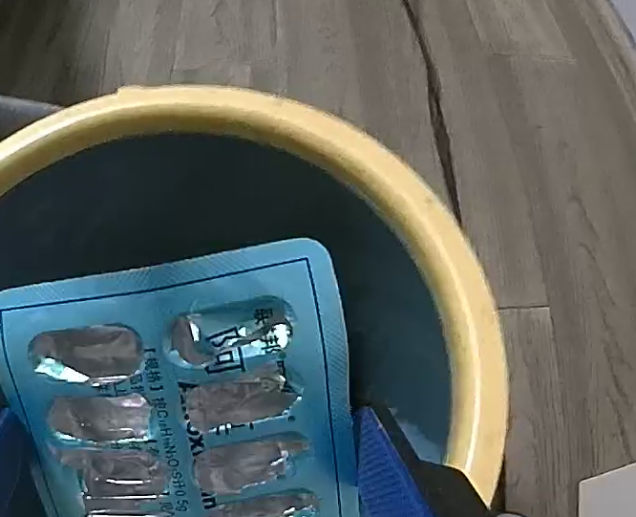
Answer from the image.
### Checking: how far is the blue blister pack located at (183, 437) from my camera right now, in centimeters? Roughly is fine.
10 cm

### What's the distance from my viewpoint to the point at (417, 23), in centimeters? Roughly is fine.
65 cm

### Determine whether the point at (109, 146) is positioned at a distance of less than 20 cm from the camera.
No

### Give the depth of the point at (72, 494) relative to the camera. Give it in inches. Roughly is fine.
4 in

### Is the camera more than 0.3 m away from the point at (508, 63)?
Yes

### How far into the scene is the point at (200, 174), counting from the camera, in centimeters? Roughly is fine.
27 cm

